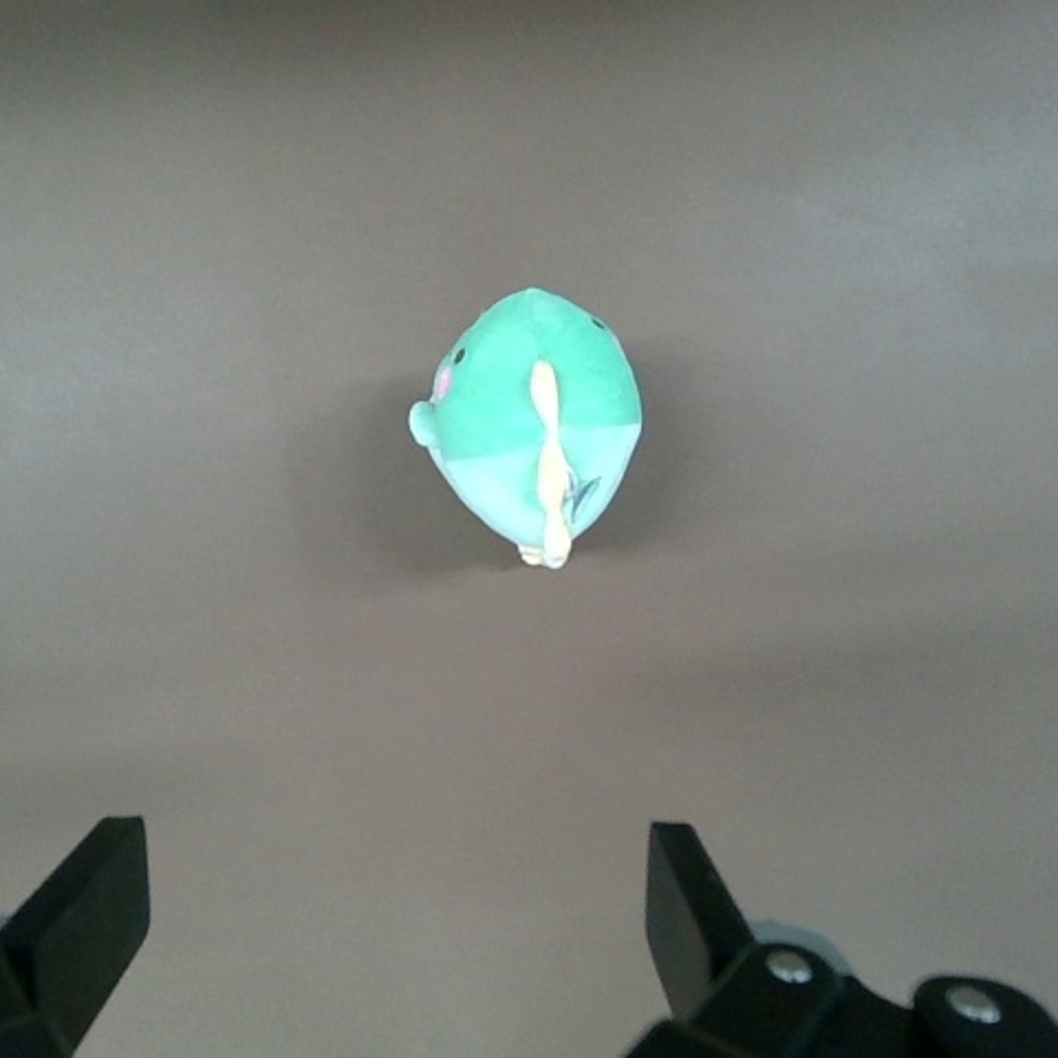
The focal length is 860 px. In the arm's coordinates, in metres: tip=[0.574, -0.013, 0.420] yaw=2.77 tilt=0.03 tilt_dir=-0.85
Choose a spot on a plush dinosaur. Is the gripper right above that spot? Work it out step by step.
Plush dinosaur: pixel (527, 424)
Where the gripper would land: (456, 556)
Offset right in the image ≈ 0.038 m
Offset up in the image ≈ 0.085 m
Image right, in the arm's axes = (cos(yaw), sin(yaw)) = (cos(2.77), sin(2.77)) = (-0.932, 0.363)
Image up, in the arm's axes = (-sin(yaw), cos(yaw)) = (-0.363, -0.932)
Move = offset right * image right + offset up * image up = 0.038 * (-0.932, 0.363) + 0.085 * (-0.363, -0.932) = (-0.066, -0.065) m
Target = tip + move = (0.574, -0.013) + (-0.066, -0.065) = (0.508, -0.078) m
Length of the move = sqrt((-0.066)^2 + (-0.065)^2) = 0.093 m
Lined up (within 0.02 m)? 0.093 >= 0.02, so no
